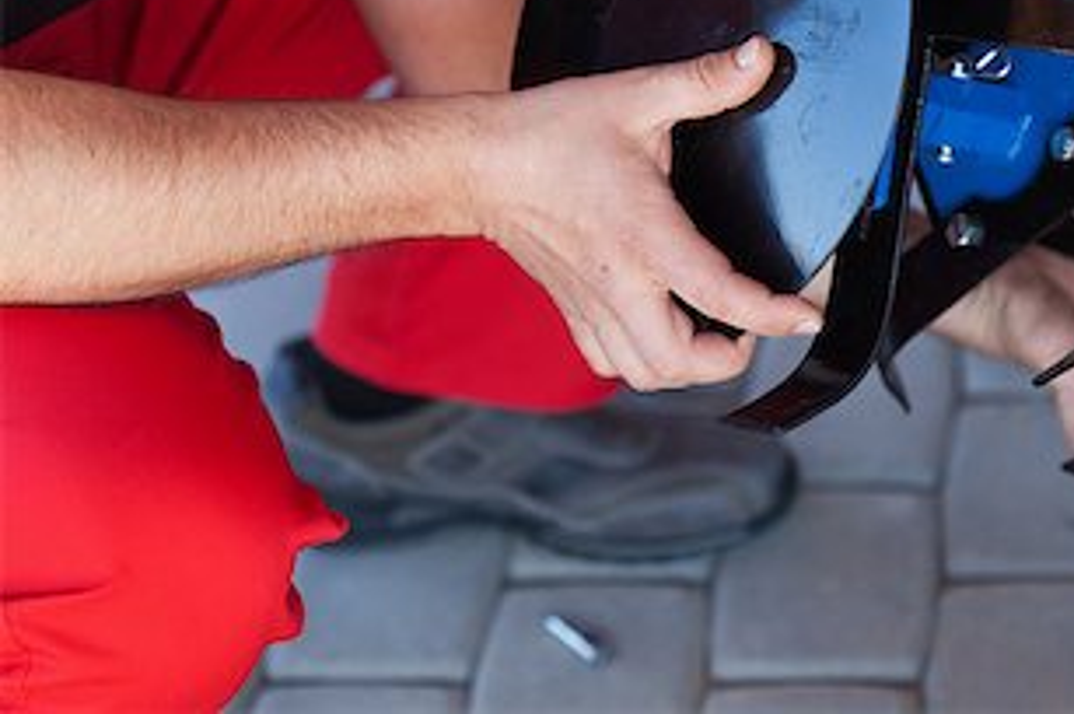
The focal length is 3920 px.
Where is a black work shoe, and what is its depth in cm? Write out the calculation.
Position in the image: (533, 474)
Edge pixels: (281, 432), (792, 495)
Size in pixels = √((792 - 281)² + (495 - 432)²) = 515 px
True size ≈ 29.0 cm
Distance = focal length × true size / size in pixels = 3920 × 29.0 / 515 = 220.7 cm
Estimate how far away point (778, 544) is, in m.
2.21
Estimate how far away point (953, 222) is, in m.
1.79
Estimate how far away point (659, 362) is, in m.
1.75
